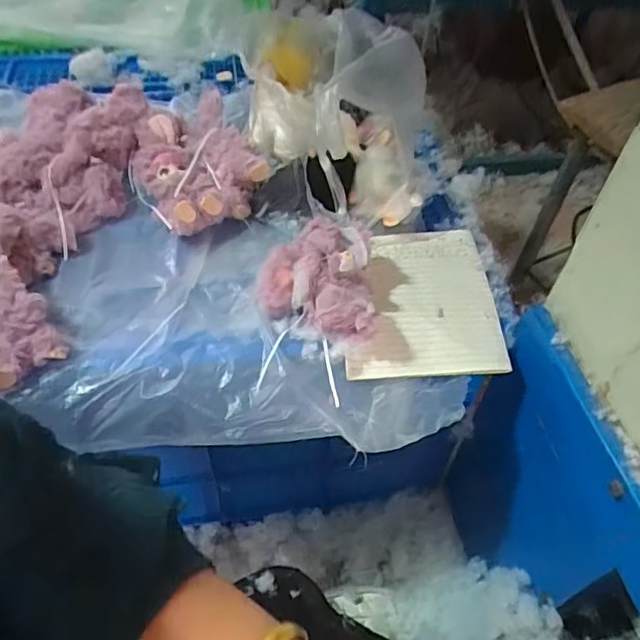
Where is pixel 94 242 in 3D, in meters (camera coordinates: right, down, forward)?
(-0.266, -0.091, 0.689)

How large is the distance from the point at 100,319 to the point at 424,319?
343 mm

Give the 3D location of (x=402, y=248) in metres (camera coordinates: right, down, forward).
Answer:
(0.098, -0.084, 0.687)

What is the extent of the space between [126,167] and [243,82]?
0.262m

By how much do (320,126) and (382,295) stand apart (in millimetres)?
191

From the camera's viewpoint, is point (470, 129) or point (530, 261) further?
point (470, 129)

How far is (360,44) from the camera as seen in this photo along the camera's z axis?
0.754m

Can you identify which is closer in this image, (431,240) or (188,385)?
(188,385)

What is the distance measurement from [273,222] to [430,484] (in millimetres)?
493

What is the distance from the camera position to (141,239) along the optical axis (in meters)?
0.704

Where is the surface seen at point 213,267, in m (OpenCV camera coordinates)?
(-0.124, -0.061, 0.674)

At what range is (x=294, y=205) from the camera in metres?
0.712

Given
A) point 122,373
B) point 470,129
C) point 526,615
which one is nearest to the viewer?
point 122,373

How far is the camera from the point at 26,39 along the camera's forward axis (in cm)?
90.2

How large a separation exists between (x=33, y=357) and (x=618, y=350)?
528mm

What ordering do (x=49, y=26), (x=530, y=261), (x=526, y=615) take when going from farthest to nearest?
1. (x=530, y=261)
2. (x=49, y=26)
3. (x=526, y=615)

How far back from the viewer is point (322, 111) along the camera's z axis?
0.636m

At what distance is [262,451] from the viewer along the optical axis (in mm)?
766

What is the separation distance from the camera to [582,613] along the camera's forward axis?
635mm

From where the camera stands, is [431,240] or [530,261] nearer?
[431,240]

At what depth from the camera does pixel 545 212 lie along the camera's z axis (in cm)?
115.3

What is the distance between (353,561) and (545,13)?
4.279 feet

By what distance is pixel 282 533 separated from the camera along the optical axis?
908 millimetres
